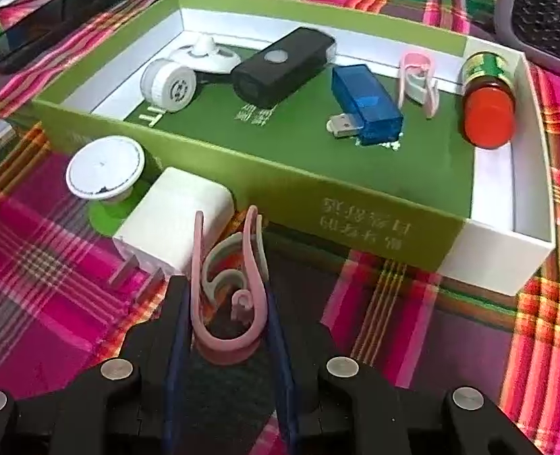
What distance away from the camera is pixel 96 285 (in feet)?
0.509

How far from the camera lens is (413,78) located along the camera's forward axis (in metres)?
0.216

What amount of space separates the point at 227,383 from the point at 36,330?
7.9 cm

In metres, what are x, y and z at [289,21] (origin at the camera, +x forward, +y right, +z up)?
(0.246, 0.009, 0.132)

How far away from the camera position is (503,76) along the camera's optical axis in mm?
190

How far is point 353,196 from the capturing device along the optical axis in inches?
5.58

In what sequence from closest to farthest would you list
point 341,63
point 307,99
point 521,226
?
1. point 521,226
2. point 307,99
3. point 341,63

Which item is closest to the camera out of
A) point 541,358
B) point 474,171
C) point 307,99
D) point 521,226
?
point 541,358

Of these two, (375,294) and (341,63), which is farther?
(341,63)

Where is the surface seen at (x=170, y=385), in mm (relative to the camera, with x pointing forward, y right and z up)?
(79, -21, -33)

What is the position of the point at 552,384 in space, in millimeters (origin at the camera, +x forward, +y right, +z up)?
(127, 107, -62)

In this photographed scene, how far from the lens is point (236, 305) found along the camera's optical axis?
0.119m

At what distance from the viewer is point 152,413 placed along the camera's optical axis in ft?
0.237

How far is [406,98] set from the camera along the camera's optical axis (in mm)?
223

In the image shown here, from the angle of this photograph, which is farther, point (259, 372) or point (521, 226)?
point (521, 226)

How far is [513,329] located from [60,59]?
13.21 inches

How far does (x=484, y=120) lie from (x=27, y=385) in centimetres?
23.5

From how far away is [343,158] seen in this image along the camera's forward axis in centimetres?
19.6

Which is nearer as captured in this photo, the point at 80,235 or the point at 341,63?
the point at 80,235

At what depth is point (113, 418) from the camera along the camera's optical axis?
0.069 metres

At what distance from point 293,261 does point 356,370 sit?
0.084m

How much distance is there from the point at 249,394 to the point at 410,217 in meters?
0.081

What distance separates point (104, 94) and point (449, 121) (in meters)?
0.202
